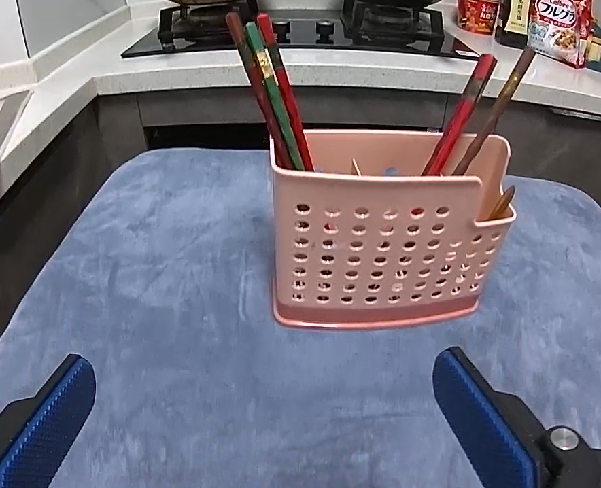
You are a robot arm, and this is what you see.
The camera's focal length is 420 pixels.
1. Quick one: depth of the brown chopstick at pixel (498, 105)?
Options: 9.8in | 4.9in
9.8in
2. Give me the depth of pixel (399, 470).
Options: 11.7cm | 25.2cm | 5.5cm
25.2cm
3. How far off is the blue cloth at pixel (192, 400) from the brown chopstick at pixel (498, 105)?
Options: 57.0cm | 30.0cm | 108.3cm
30.0cm
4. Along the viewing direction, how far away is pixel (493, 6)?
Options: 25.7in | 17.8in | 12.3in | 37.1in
37.1in
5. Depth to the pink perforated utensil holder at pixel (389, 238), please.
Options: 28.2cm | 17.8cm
28.2cm
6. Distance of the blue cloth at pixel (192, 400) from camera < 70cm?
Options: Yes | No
Yes
